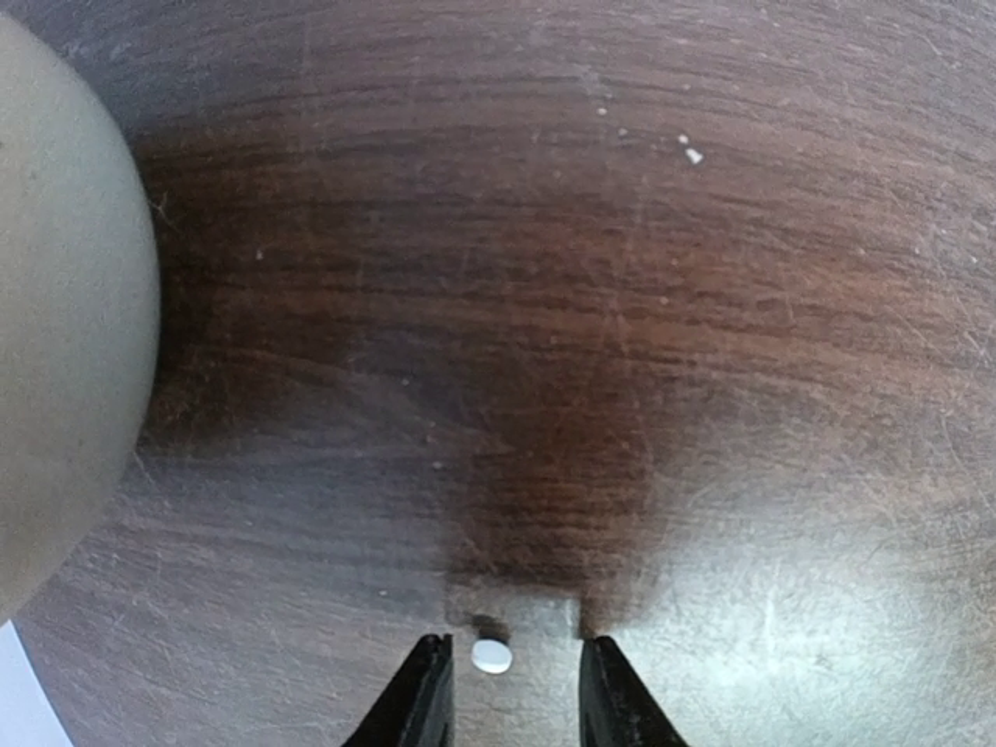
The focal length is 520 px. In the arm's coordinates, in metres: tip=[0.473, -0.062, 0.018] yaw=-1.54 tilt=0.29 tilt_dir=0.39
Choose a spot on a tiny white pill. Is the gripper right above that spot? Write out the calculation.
Tiny white pill: pixel (489, 654)
Spot straight below the gripper: (522, 636)
Error right in the picture: about -0.006 m
Error up in the picture: about -0.002 m
Picture right, in the arm's axes = (cos(yaw), sin(yaw)) = (cos(-1.54), sin(-1.54)) = (0.031, -1.000)
Picture up, in the arm's axes = (-sin(yaw), cos(yaw)) = (1.000, 0.031)
Move = error right * picture right + error up * picture up = -0.006 * (0.031, -1.000) + (-0.002) * (1.000, 0.031) = (-0.002, 0.006) m
Target = tip + move = (0.473, -0.062) + (-0.002, 0.006) = (0.471, -0.056) m
Length of the move = sqrt((-0.002)^2 + 0.006^2) = 0.006 m
Lined up (within 0.02 m)? 0.006 < 0.02, so yes
